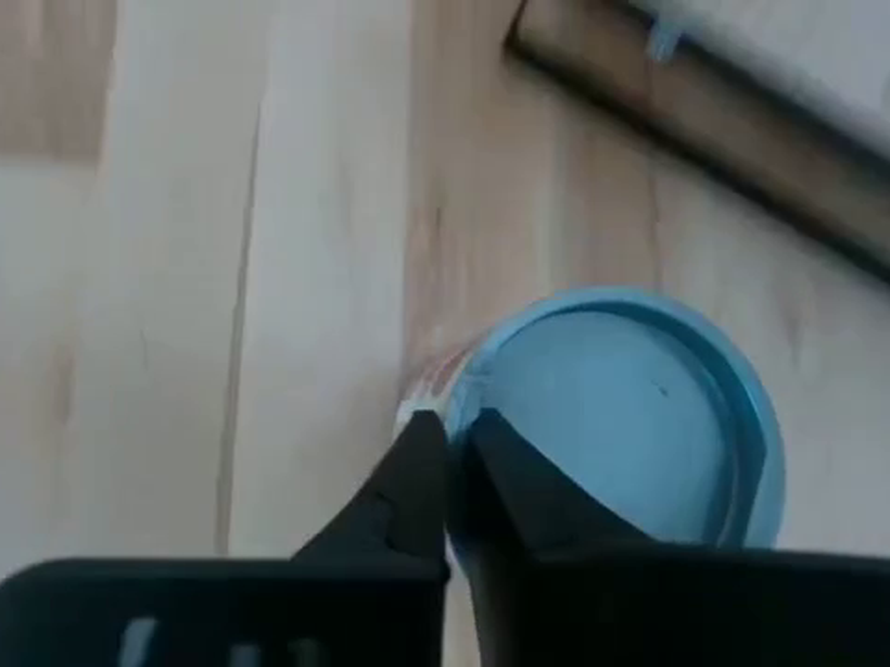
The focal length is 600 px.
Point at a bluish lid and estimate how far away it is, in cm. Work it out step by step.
Pixel: (618, 378)
Endpoints: (494, 331), (782, 480)
Size in pixels = √((782 − 494)² + (480 − 331)²) = 324 px
Actual size ≈ 5.8 cm
Distance from the camera = focal length × actual size / size in pixels = 600 × 5.8 / 324 = 10.7 cm
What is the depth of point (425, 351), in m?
0.167
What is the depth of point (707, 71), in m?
0.149
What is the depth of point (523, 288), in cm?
17.2
